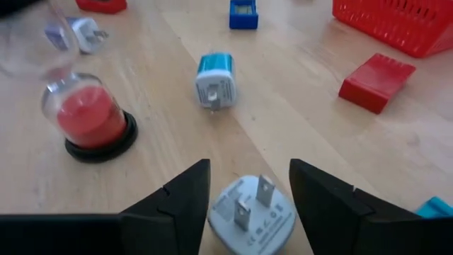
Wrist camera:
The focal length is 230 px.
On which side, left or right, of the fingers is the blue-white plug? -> Left.
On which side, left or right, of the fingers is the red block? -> Right.
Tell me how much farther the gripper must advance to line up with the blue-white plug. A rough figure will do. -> Roughly 69 millimeters.
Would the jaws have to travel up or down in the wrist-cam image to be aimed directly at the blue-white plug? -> Up.
